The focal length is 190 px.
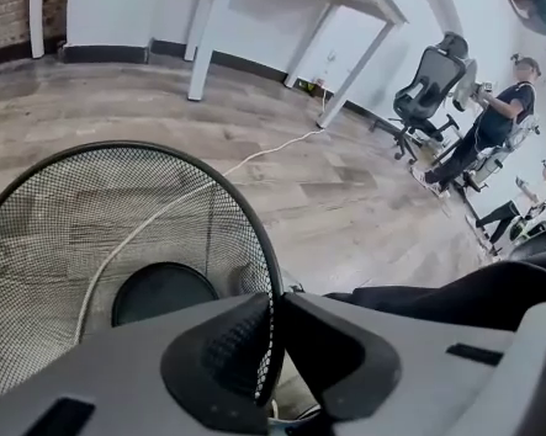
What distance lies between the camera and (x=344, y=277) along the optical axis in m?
0.515

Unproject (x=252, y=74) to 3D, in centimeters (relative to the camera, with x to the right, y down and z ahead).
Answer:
(-14.5, -97.8, 105.8)

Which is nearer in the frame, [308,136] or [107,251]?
[107,251]

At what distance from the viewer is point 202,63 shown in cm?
51.4

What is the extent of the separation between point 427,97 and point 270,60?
1.377 metres

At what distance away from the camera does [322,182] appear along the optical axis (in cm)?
71.3

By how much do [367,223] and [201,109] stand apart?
81.2 centimetres

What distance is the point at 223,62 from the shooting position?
92.6 centimetres

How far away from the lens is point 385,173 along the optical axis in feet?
3.789

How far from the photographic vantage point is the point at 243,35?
2.669ft

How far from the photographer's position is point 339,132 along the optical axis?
3.751 feet

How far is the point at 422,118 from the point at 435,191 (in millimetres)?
882

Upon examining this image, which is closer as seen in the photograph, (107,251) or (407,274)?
(107,251)

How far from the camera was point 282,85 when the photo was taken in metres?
1.186

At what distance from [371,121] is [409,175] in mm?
833

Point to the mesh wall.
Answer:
(53, 248)

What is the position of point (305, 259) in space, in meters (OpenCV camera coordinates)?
(0.085, 0.111, 0.490)

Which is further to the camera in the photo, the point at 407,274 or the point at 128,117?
the point at 407,274
